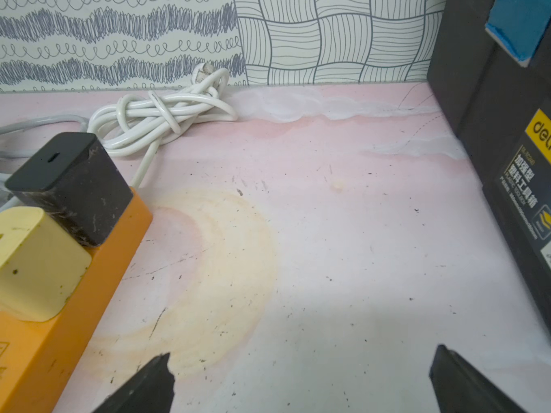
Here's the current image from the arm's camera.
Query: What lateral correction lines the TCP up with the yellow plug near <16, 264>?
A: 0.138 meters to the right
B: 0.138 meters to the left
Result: B
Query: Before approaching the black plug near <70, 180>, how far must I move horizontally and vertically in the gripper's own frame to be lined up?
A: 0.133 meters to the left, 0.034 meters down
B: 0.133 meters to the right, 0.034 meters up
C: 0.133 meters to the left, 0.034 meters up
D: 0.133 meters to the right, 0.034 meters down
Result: C
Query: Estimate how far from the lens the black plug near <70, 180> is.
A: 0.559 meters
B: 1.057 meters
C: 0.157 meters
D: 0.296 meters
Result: C
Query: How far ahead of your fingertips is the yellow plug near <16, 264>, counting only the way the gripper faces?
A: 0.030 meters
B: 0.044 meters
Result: B
